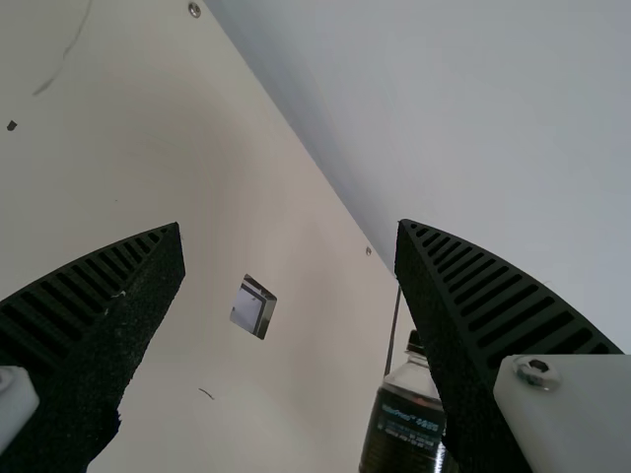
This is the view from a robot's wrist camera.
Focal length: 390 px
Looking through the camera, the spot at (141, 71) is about 302 millimeters away.
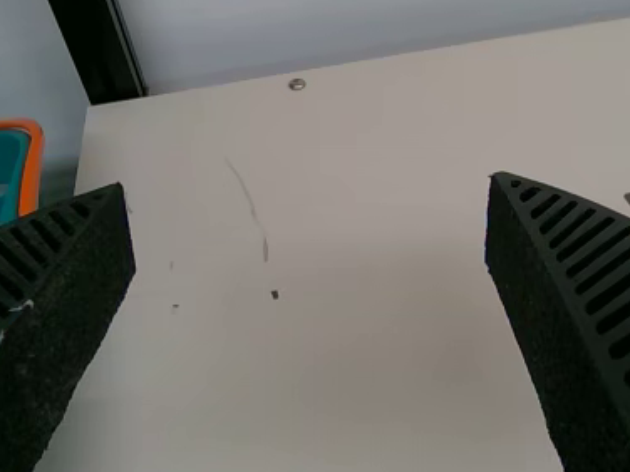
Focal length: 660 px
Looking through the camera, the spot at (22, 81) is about 524 millimeters away.
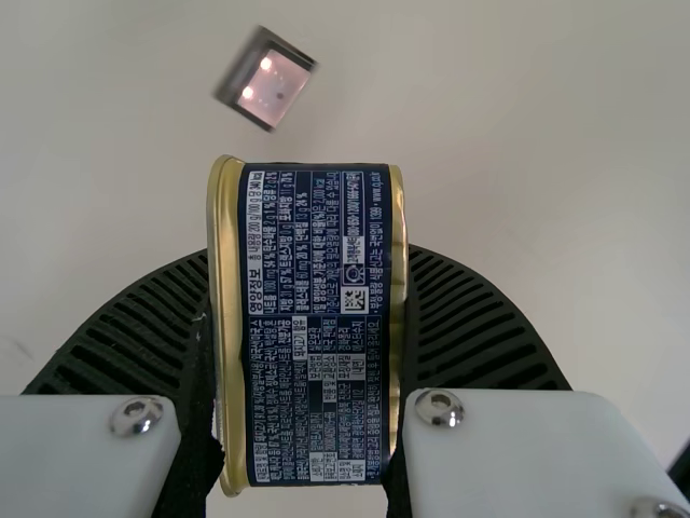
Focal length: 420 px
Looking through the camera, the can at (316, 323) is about 104 millimeters away.
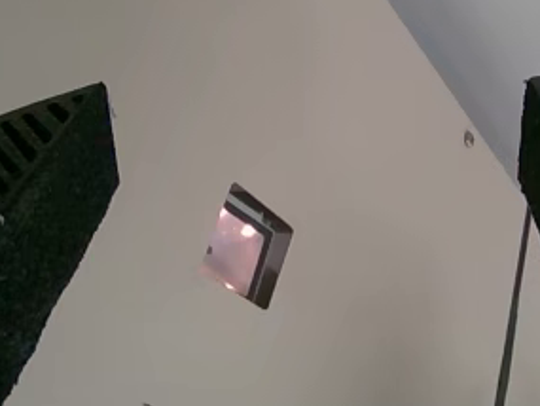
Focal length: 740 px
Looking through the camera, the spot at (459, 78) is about 611 millimeters away.
